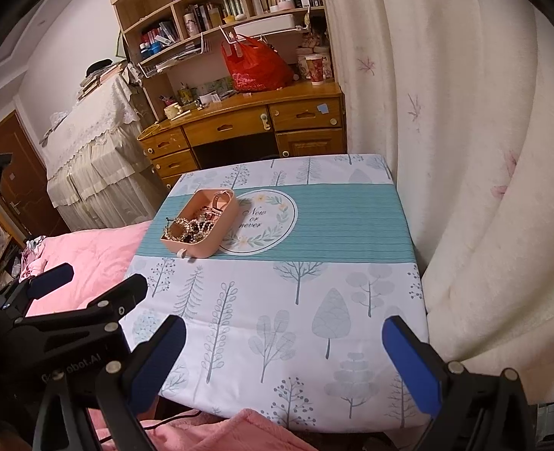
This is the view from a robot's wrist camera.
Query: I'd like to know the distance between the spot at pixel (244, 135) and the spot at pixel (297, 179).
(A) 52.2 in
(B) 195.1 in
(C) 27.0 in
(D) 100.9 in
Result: (C)
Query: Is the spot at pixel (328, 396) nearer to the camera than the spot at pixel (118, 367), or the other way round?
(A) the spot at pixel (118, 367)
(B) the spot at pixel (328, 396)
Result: (A)
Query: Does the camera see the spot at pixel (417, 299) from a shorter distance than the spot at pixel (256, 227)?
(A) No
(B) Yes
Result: (B)
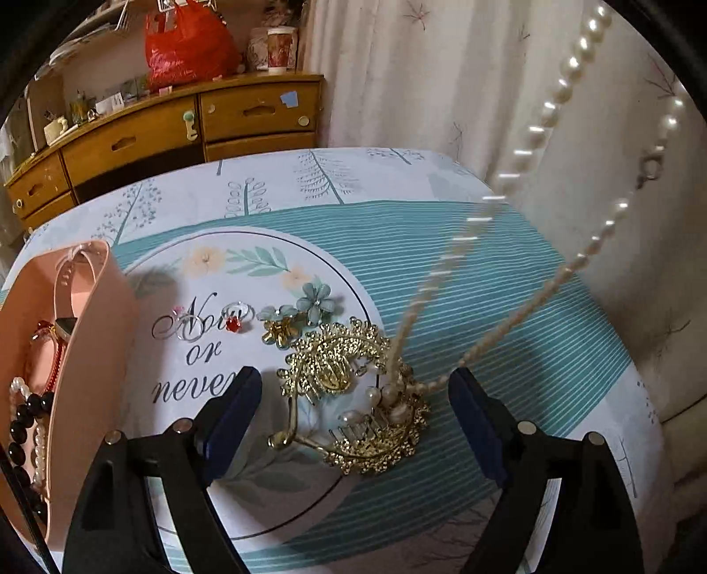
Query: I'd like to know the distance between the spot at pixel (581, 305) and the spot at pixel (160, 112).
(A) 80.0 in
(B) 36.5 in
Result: (B)
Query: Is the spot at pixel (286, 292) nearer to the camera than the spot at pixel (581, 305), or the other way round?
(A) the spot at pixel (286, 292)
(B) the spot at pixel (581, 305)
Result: (A)
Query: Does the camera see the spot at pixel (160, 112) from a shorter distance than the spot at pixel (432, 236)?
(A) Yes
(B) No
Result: (B)
